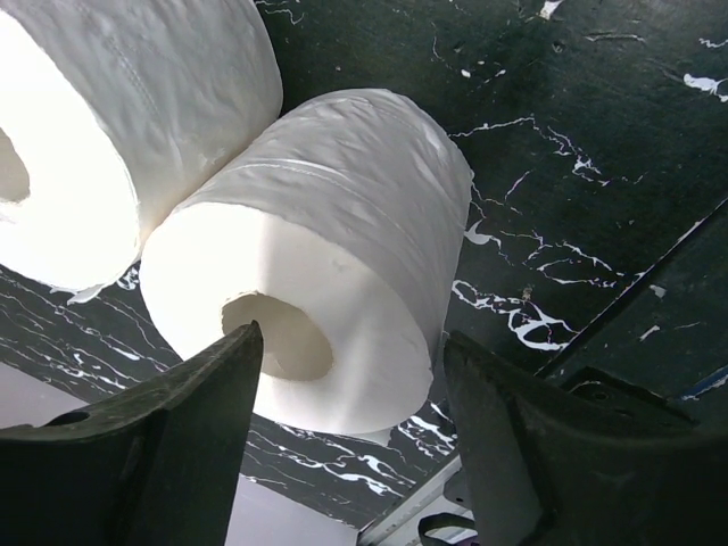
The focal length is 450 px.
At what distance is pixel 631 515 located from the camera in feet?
0.168

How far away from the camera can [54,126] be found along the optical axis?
0.117 metres

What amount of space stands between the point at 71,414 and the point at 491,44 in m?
0.171

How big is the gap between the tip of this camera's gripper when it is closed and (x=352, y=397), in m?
0.024

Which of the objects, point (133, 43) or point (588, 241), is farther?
point (588, 241)

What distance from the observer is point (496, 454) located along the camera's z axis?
9.0 cm

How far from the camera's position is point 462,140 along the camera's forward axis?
0.189 m

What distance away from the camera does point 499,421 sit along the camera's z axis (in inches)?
3.47

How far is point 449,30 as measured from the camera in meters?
0.164

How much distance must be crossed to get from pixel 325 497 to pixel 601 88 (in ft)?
1.461

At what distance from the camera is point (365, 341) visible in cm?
13.4

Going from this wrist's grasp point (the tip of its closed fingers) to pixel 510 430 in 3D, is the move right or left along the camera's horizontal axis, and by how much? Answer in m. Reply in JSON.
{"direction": "right", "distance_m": 0.030}

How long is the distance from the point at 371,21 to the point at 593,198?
0.116 metres

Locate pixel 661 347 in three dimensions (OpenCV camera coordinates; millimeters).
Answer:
(157, 37, 227)

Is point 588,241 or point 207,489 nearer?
point 207,489

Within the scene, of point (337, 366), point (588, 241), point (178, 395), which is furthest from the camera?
point (588, 241)

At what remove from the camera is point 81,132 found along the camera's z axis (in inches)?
4.53

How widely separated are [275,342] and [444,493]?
0.929 ft

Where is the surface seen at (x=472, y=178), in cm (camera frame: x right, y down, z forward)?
(5.2, -4.3, 19.7)

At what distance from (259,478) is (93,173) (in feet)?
1.459

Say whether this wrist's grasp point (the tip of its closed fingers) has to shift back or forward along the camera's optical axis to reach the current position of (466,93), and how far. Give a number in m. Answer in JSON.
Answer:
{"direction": "forward", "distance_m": 0.027}

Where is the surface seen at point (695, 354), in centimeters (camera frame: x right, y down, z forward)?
(17.2, 4.0, 22.4)

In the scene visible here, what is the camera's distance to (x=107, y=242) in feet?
0.464

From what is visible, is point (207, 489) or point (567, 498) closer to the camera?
point (567, 498)

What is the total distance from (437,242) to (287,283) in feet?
0.172

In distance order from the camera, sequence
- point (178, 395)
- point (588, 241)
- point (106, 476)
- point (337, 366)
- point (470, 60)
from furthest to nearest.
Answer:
point (588, 241)
point (470, 60)
point (337, 366)
point (178, 395)
point (106, 476)

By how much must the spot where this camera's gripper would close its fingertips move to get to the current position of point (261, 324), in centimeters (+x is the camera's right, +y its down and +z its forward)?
(-3.4, -0.1, 1.7)
